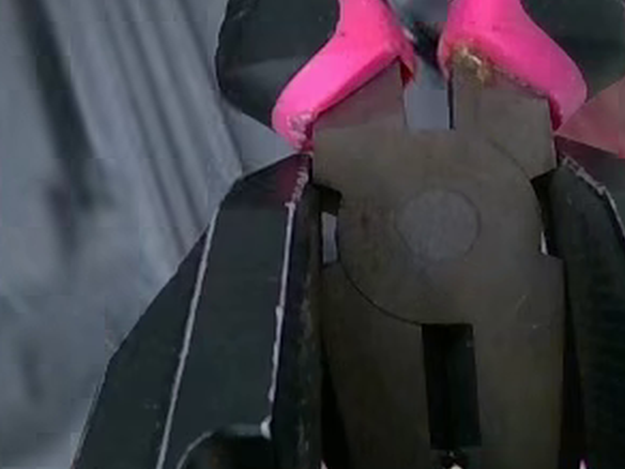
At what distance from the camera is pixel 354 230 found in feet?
0.277

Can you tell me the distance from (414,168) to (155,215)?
83 millimetres

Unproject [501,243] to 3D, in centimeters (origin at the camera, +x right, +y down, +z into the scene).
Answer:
(1.9, 0.1, 8.2)

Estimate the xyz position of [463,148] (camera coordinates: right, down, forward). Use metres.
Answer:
(0.016, -0.009, 0.085)

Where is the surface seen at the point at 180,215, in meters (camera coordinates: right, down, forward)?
(-0.024, -0.004, 0.156)

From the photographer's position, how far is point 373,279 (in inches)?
3.26

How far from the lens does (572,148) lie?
8.8cm

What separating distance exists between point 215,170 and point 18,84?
0.149 ft

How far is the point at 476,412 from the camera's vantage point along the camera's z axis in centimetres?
8.0

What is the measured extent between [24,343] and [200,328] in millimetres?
107

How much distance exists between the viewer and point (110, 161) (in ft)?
0.531

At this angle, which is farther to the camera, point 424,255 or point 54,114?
point 54,114

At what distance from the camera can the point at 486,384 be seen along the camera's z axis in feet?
0.262

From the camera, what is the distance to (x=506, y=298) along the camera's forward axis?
81mm

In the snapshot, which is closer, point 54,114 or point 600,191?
point 600,191

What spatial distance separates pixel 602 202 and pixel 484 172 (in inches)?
0.57

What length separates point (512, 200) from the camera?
0.083 metres

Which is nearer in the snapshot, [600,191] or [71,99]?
[600,191]

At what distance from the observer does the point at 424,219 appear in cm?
8.4
